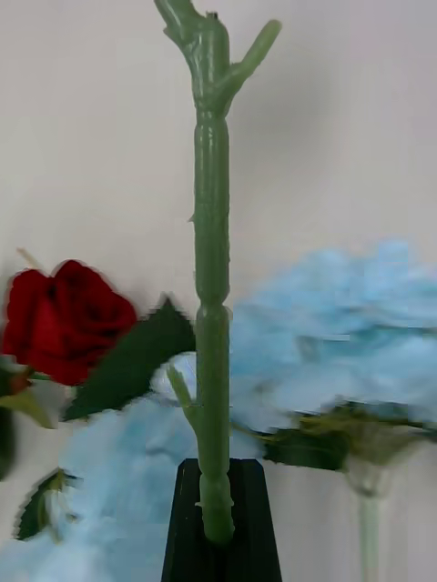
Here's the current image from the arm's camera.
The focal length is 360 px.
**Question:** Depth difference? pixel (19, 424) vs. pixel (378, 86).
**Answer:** Close to 12.3 centimetres.

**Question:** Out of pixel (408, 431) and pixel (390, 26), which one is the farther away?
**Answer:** Pixel (390, 26) is deeper.

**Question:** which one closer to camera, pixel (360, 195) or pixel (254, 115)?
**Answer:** Pretty sure it's pixel (360, 195).

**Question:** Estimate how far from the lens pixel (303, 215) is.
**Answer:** It's roughly 21.6 centimetres from the lens.

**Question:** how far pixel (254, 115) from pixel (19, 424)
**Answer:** Roughly 32.6 centimetres.

